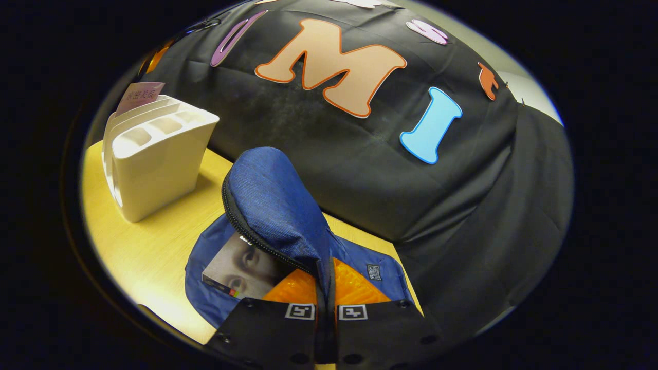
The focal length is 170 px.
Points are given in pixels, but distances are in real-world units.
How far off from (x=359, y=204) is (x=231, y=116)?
537 millimetres

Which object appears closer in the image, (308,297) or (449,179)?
(308,297)

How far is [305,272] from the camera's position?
10.4cm

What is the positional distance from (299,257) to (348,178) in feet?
1.362

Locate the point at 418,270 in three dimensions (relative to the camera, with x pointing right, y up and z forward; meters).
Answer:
(0.504, -0.520, 0.731)

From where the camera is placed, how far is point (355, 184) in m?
0.507

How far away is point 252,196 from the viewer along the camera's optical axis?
0.107m

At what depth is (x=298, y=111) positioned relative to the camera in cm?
40.9

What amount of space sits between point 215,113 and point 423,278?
1279 mm

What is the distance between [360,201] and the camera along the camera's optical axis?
53.3cm

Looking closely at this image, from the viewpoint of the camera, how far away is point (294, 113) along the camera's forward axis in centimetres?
41.1

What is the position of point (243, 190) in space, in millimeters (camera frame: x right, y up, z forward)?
(-62, -1, 107)

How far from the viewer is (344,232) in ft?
1.679

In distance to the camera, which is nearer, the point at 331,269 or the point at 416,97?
the point at 331,269

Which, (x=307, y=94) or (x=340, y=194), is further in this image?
(x=340, y=194)

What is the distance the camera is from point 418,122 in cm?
41.9

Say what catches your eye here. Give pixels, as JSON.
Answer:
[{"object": "bookshelf", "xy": [154, 164]}, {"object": "worktop", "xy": [149, 247]}, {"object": "schoolbag", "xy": [272, 200]}]

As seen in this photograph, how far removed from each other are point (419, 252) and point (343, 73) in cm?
87.9
